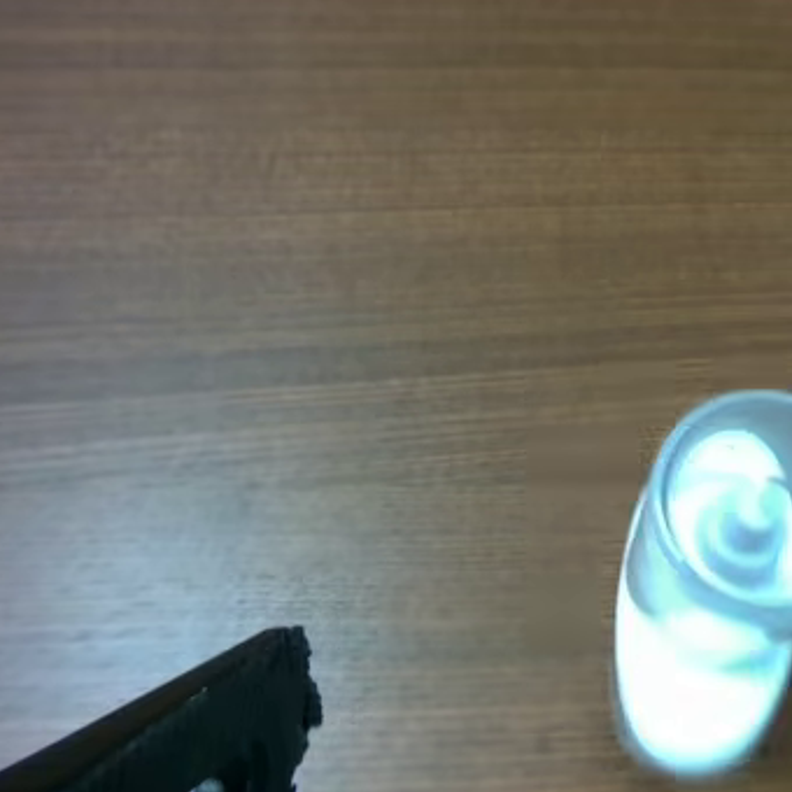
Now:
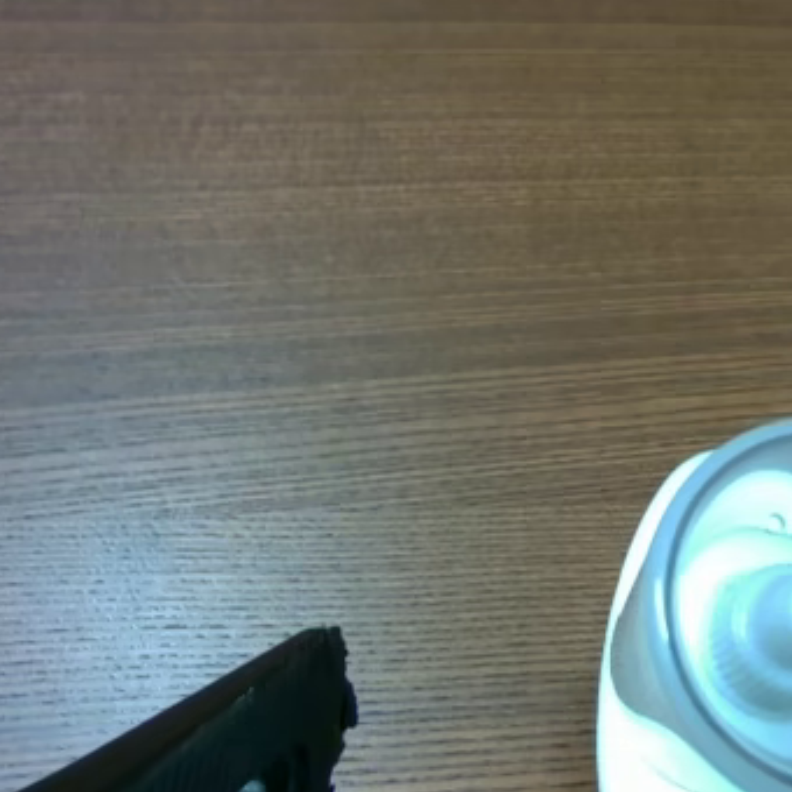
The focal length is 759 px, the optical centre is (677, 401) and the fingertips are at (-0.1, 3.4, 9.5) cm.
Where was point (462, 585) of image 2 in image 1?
[500, 548]
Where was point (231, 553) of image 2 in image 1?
[309, 519]
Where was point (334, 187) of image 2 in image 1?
[391, 212]
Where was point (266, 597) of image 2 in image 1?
[340, 555]
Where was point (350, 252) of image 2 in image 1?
[405, 268]
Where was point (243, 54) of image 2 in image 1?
[310, 97]
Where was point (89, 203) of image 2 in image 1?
[187, 225]
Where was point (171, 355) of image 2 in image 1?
[258, 354]
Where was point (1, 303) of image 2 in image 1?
[120, 310]
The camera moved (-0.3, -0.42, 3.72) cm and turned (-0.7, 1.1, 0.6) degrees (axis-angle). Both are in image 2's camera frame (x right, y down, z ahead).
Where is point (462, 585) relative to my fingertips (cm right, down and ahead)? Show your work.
Same point in image 1: (500, 548)
Lens distortion: small
Corrected for the turn = (500, 548) rotated by (0.7, -1.1, -0.6) degrees = (487, 541)
Shift in y = 541 − 585 = -44 px
Pixels from centre = 541 − 401 = 140 px
Depth = (focal length × move down − pixels from centre × move ahead) ÷ shift = (759 × (-0.42) − 140 × 3.72) ÷ (-44) = (-318.78 − 520.8) ÷ (-44) = -839.58 ÷ (-44) = 19.1 cm
Right of the camera = (x − centre x) × depth ÷ focal length = (462 − 677) × 19.1 ÷ 759 = -5.4 cm
Down from the camera = (y − centre y) × depth ÷ focal length = (585 − 401) × 19.1 ÷ 759 = 4.6 cm
Offset = (right, down, depth) − fingertips = (-5.4, 4.6, 19.1) − (-0.1, 3.4, 9.5) = (-5.3, 1.2, 9.6) cm
Would the fingertips close on that exact spot? no
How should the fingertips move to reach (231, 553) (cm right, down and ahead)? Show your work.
Same point in image 1: (309, 519)
Lens distortion: small
Corrected for the turn = (309, 519) rotated by (0.7, -1.1, -0.6) degrees = (293, 515)
Shift in x = 293 − 231 = 62 px
Pixels from centre = 293 − 677 = -384 px
Depth = (focal length × move right − pixels from centre × move ahead) ÷ shift = (759 × (-0.3) − (-384) × 3.72) ÷ 62 = (-227.7 − (-1428.48)) ÷ 62 = 1200.78 ÷ 62 = 19.4 cm
Right of the camera = (x − centre x) × depth ÷ focal length = (231 − 677) × 19.4 ÷ 759 = -11.4 cm
Down from the camera = (y − centre y) × depth ÷ focal length = (553 − 401) × 19.4 ÷ 759 = 3.9 cm
Offset = (right, down, depth) − fingertips = (-11.4, 3.9, 19.4) − (-0.1, 3.4, 9.5) = (-11.3, 0.5, 9.9) cm
Would the fingertips close on that exact spot? no
